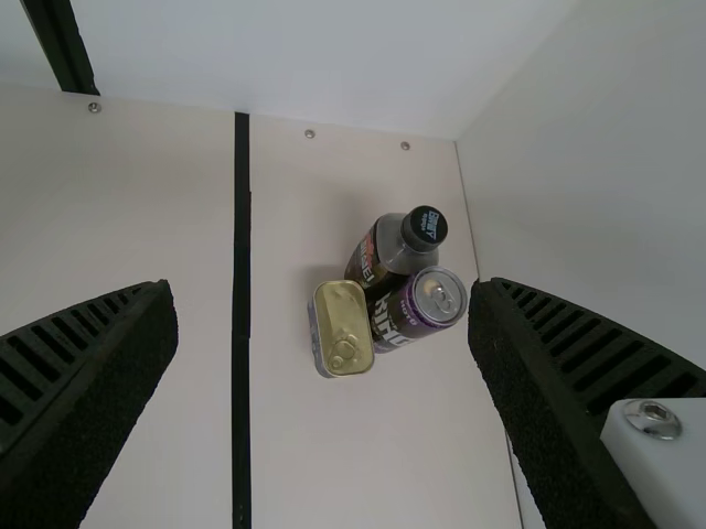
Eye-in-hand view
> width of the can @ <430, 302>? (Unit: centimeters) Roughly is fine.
5 cm
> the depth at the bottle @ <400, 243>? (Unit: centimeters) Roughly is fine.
40 cm
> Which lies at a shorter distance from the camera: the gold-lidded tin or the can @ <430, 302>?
The can
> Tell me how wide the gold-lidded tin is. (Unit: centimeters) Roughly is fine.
6 cm
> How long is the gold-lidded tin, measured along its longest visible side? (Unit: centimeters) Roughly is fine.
10 cm
